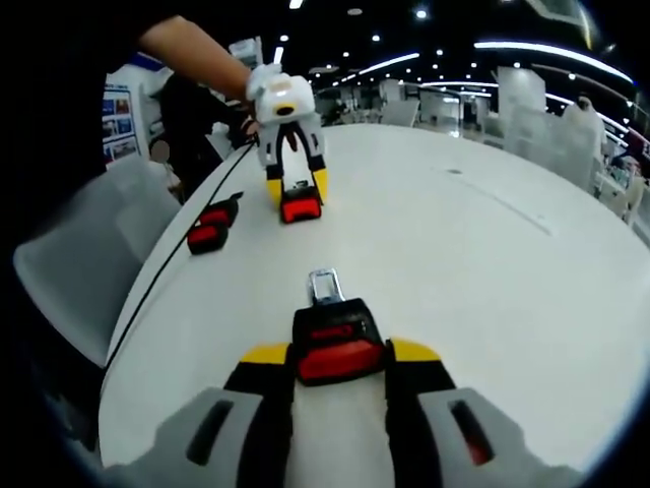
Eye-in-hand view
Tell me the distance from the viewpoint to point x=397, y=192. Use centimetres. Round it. 32 centimetres.
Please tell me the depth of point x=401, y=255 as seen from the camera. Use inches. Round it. 8 inches.
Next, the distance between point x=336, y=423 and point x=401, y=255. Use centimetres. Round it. 15 centimetres.
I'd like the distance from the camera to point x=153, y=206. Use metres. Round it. 0.34 metres.
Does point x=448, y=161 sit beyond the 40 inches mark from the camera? No.
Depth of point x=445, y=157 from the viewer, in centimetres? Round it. 49 centimetres.
